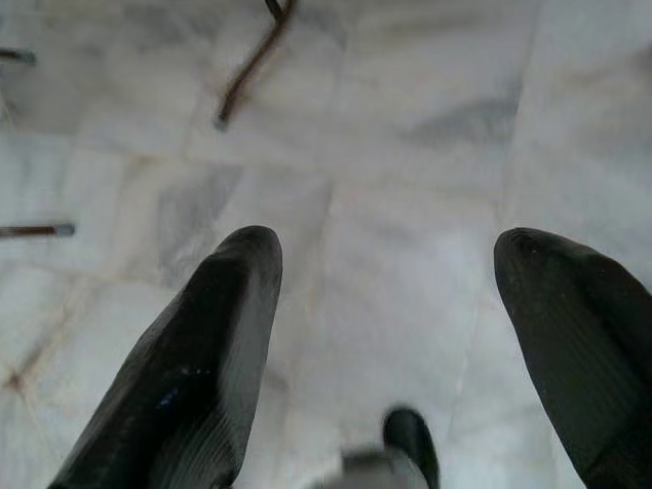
The scene depth at the surface at (47, 315) is 33 inches.
The image puts the surface at (68, 379) at a depth of 31 inches.
In the depth comparison of the surface at (423, 55) and the surface at (421, 266), the closer one is the surface at (421, 266).
The distance of the surface at (511, 112) from the surface at (423, 55) is about 8 inches.
